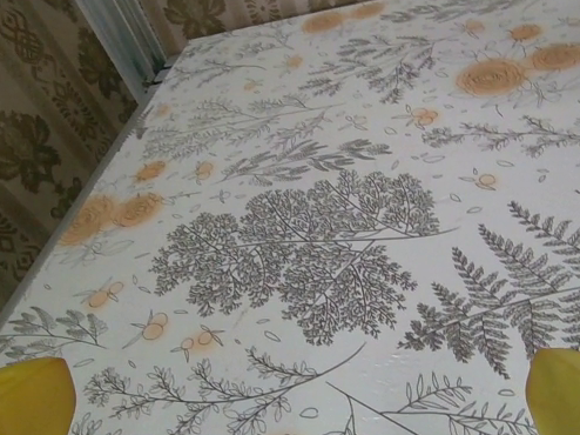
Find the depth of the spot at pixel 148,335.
Approximately 22.6cm
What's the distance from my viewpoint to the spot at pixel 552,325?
Approximately 17.2cm
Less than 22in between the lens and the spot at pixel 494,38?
Yes
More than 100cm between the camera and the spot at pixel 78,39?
No
